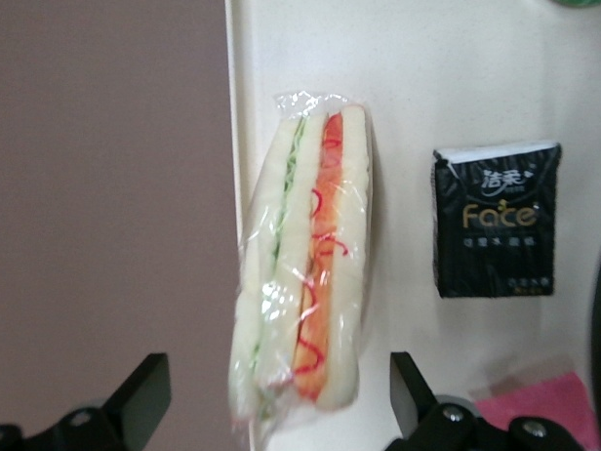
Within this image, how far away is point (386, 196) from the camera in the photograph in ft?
0.667

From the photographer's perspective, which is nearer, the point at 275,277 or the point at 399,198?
the point at 275,277

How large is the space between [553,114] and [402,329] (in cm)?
13.6

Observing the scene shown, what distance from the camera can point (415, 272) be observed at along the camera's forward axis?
8.17 inches

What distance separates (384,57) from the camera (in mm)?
191

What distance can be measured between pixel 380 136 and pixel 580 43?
0.100 meters

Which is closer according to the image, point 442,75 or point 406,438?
point 406,438

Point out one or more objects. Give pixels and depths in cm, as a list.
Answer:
- small black packet (495, 219): 16.8 cm

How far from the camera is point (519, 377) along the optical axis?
20.6 cm

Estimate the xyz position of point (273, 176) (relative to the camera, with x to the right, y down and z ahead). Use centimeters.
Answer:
(-1.2, -2.3, 17.4)

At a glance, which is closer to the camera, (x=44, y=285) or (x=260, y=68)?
(x=260, y=68)

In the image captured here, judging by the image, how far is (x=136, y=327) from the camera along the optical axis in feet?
0.851

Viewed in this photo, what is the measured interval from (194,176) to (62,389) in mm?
201

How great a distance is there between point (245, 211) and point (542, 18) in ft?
0.580

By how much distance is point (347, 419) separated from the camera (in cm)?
23.4

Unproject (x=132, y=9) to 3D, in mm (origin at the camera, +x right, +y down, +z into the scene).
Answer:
(-97, -125, 217)

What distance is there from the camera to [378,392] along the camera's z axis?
22.6cm

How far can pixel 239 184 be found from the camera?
214mm
